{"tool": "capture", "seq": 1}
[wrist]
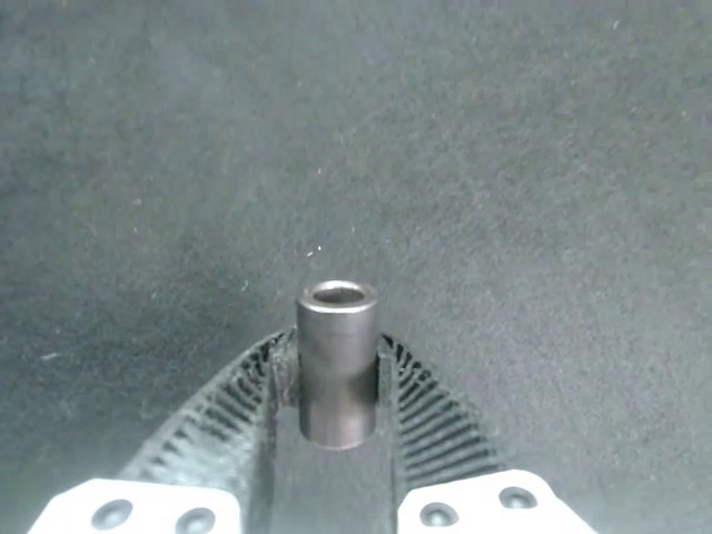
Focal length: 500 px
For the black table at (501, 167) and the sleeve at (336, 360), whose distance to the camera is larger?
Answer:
the black table
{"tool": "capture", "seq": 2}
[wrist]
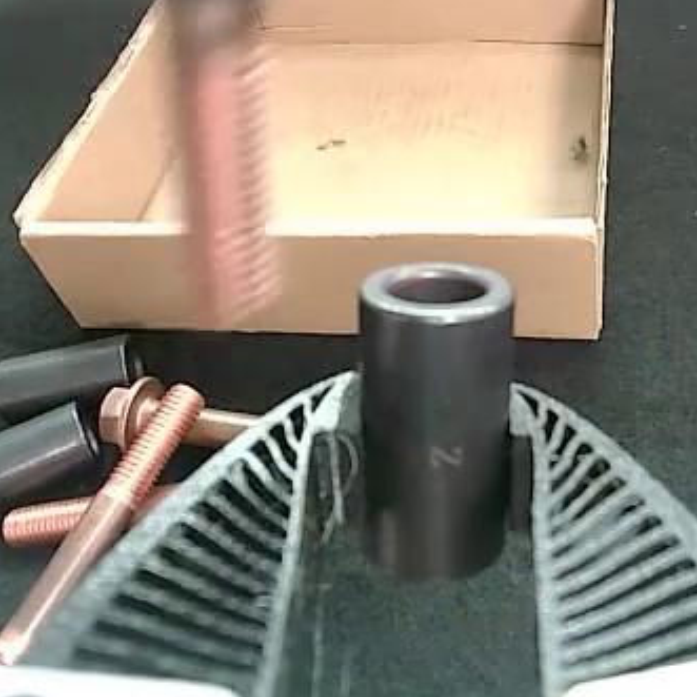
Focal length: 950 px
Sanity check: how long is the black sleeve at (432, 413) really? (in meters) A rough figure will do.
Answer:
0.04 meters
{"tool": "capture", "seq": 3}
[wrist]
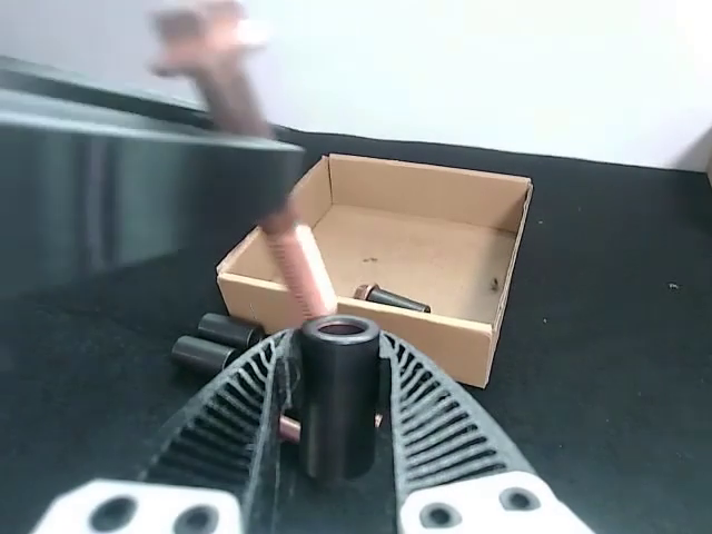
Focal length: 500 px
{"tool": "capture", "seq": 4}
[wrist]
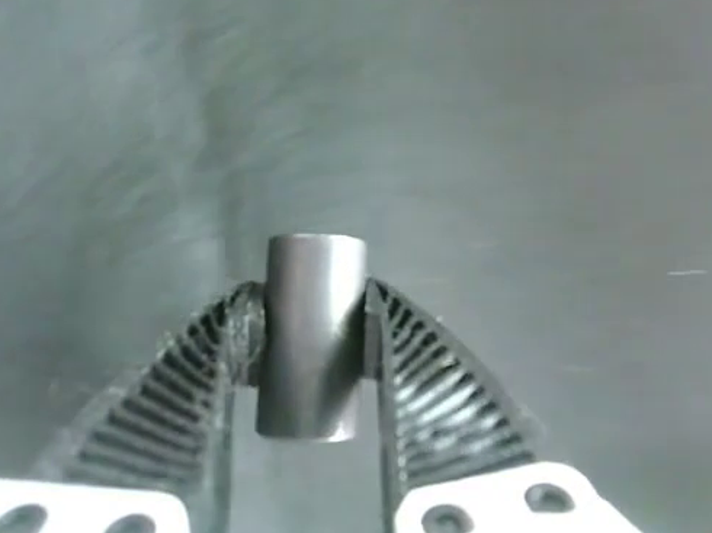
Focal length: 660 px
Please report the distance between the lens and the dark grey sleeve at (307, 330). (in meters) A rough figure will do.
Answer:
0.12 meters
